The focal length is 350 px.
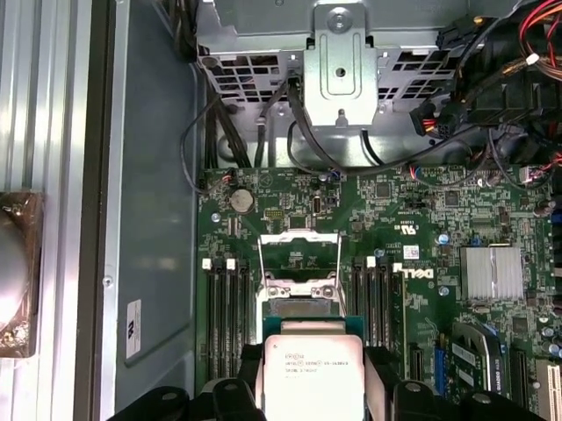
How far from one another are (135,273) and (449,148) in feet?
0.91

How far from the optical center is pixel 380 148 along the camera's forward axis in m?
0.32

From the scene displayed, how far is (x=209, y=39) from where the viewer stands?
237 mm

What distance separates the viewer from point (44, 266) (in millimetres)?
324

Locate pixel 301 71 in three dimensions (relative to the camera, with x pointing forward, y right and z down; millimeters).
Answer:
(251, 15, -104)

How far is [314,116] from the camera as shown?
0.746ft

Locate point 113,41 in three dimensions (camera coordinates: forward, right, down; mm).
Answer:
(166, -81, -84)

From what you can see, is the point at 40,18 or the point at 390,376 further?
the point at 40,18

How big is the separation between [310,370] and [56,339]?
0.29 m

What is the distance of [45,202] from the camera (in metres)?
0.33

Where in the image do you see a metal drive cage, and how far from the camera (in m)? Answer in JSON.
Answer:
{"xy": [338, 53], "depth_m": 0.229}

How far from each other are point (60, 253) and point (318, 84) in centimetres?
28.0

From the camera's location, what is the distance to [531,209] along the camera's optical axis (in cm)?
29.1

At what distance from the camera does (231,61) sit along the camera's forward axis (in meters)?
0.25

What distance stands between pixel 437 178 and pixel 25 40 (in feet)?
1.33

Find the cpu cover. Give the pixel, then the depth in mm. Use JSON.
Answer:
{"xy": [300, 288], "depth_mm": 290}

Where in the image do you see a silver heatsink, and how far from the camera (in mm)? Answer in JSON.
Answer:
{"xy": [492, 273], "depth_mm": 280}

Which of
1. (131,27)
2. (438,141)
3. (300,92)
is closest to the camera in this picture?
(131,27)

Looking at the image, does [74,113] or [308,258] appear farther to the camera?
[74,113]

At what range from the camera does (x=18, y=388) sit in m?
0.33
